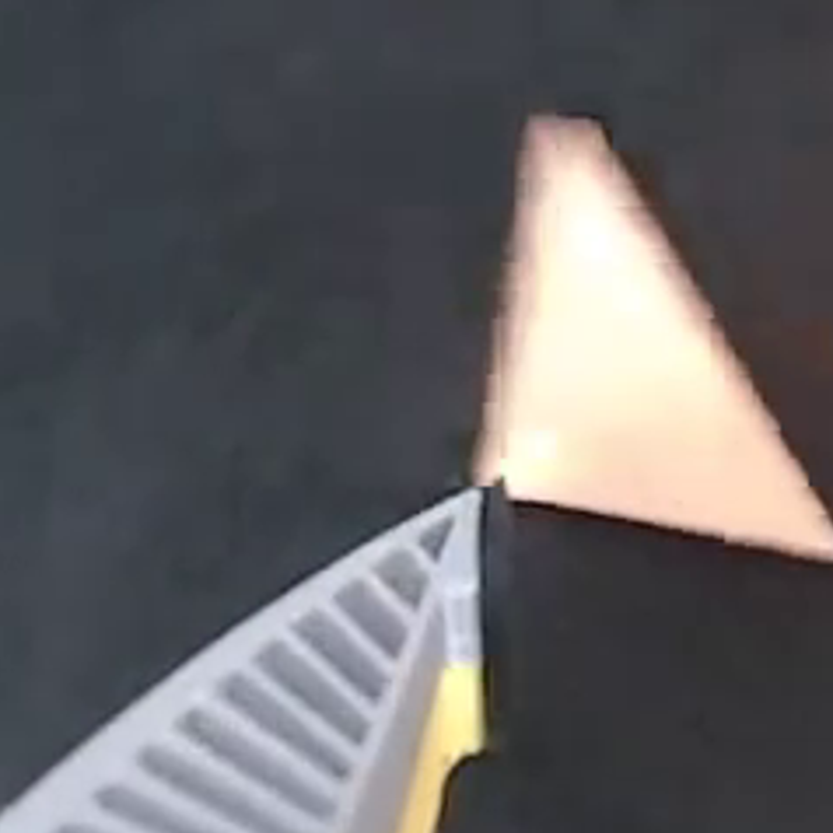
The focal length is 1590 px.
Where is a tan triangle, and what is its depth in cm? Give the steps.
Position in the image: (624, 407)
Edge pixels: (476, 467), (715, 329)
Span in the image = sqrt((715 - 476)**2 + (467 - 329)**2) = 276 px
Actual span ~ 2.6 cm
Distance from the camera = focal length * actual span / span in the image = 1590 * 2.6 / 276 = 15.0 cm
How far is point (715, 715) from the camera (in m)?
0.157
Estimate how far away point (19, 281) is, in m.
0.140
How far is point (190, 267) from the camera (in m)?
0.142
